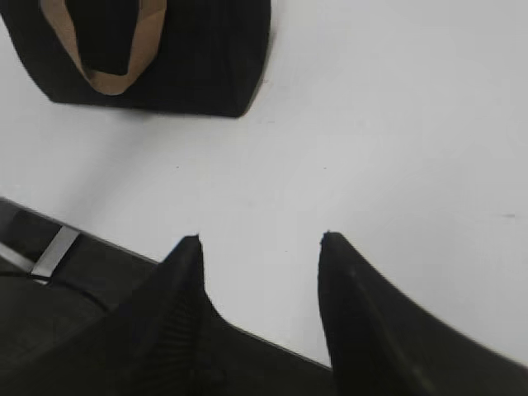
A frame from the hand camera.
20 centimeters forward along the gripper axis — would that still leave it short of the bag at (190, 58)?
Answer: Yep
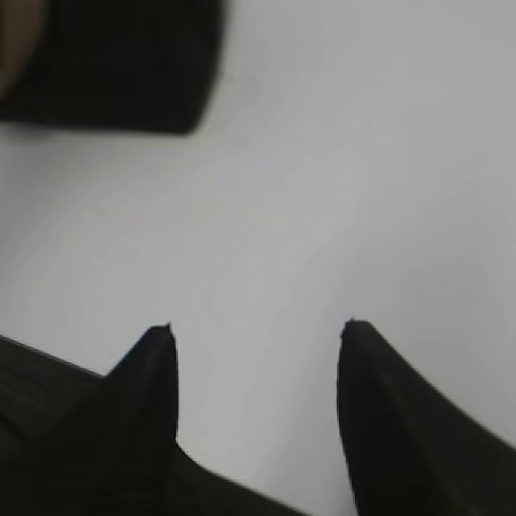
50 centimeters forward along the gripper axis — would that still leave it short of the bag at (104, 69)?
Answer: Nope
